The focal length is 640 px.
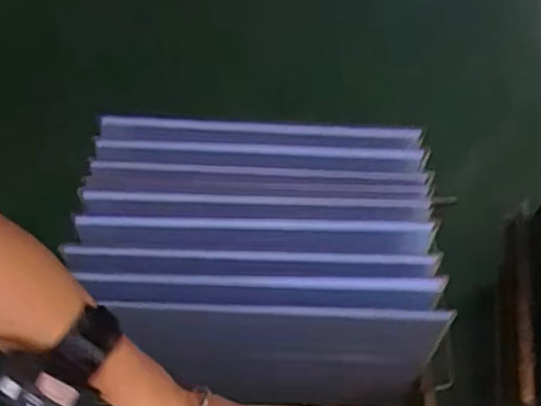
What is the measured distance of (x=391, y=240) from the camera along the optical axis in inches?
32.65

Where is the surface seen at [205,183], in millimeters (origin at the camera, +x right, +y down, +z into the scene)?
(-88, -27, 872)

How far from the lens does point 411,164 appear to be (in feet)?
3.010

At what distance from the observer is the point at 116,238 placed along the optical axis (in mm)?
796

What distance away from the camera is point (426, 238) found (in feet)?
2.722

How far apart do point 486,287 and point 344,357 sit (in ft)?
1.164

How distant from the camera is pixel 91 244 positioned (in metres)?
0.788

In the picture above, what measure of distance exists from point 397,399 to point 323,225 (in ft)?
0.898

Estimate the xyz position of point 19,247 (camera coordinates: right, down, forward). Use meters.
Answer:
(-0.167, 0.030, 0.426)

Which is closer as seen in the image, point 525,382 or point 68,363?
point 68,363

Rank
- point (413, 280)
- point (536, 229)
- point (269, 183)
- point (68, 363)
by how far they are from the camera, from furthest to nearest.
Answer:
point (536, 229) > point (269, 183) > point (413, 280) > point (68, 363)

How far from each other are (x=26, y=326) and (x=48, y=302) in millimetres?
23

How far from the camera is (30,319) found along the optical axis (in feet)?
1.418

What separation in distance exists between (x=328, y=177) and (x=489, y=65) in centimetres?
111.3

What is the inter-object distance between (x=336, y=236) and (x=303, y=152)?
142 millimetres

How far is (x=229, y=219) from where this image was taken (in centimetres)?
82.7

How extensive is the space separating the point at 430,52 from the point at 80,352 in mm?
1513

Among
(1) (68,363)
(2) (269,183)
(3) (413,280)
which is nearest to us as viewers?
(1) (68,363)

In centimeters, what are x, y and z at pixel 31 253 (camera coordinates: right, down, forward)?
(-16.3, 3.5, 43.5)

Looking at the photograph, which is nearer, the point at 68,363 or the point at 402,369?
the point at 68,363

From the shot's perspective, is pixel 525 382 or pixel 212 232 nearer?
pixel 212 232

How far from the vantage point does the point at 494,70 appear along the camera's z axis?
1.802 meters

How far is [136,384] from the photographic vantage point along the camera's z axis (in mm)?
482
